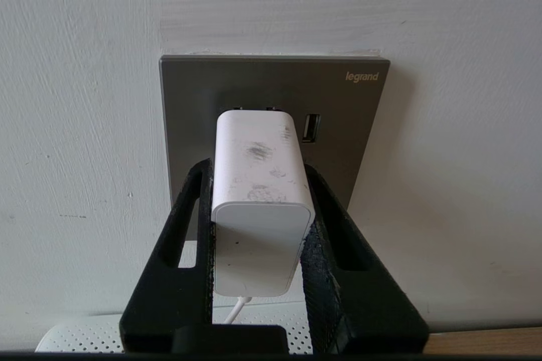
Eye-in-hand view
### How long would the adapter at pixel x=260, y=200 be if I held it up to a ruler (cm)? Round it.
I'd say 7 centimetres.

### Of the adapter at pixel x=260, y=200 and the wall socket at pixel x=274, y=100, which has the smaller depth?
That would be the adapter.

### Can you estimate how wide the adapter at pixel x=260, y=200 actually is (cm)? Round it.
It's about 3 centimetres across.

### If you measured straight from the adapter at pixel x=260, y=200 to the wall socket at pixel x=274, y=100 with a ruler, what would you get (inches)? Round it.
My estimate is 2 inches.

